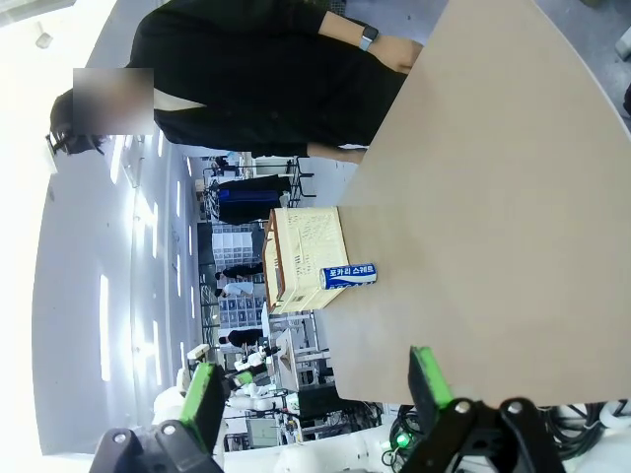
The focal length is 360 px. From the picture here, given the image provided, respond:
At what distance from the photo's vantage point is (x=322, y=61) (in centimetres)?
80.0

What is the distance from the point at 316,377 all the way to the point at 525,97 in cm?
393.2

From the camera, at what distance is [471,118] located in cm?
47.5

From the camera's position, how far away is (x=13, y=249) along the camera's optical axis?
181.9 cm

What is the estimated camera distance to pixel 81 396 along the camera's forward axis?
2437 millimetres

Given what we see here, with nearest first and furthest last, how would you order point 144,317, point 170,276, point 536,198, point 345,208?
1. point 536,198
2. point 345,208
3. point 144,317
4. point 170,276

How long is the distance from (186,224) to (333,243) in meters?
5.359

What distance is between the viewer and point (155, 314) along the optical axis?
14.131 feet

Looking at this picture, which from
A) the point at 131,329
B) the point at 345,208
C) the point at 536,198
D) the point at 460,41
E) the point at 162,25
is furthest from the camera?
the point at 131,329

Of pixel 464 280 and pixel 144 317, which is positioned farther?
pixel 144 317

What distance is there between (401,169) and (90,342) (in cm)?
329.3

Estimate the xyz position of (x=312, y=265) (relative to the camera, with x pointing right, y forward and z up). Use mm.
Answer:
(-20, 1015, -62)

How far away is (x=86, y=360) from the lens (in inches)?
104.20

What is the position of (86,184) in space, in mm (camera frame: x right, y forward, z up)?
(-2309, 2963, 587)

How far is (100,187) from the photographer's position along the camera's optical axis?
3.237 metres

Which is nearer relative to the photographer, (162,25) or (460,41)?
(460,41)

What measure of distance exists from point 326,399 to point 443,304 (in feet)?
8.596

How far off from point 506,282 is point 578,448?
305 millimetres

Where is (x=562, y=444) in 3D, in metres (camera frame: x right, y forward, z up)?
(0.391, 0.406, -0.323)

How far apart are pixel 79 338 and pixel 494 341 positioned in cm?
330.0

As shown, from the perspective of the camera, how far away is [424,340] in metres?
0.657

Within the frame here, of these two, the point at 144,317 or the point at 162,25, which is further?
the point at 144,317

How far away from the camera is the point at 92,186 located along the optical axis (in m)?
3.084
